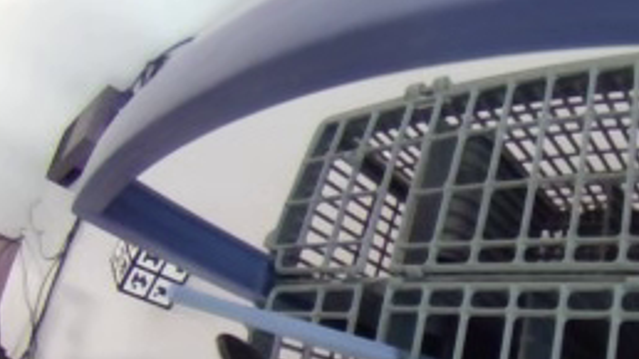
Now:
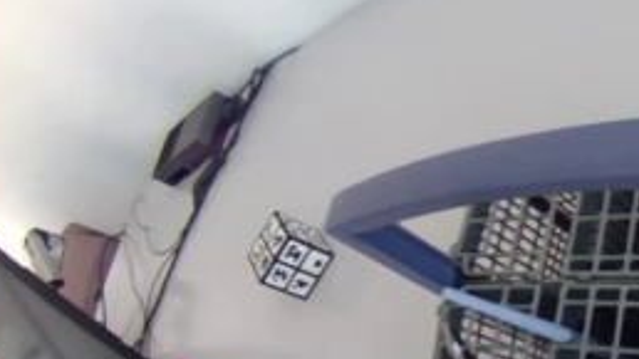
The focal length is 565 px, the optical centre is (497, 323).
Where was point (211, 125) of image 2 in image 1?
[101, 120]
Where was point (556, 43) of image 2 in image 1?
hidden
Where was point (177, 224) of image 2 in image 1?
[64, 227]
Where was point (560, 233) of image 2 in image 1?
[394, 211]
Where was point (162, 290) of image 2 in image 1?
[48, 298]
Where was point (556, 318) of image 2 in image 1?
[377, 331]
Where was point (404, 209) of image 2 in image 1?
[121, 164]
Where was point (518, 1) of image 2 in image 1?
out of view
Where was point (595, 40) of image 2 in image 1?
hidden
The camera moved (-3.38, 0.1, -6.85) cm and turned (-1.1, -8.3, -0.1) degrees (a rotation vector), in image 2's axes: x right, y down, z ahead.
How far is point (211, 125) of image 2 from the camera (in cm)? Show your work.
In image 1: (101, 120)
Lens distortion: too large to triangulate
Depth by eye: about 87.6 cm
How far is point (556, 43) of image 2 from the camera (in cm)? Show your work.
In image 1: hidden, so can't triangulate
Depth by eye: about 46.1 cm
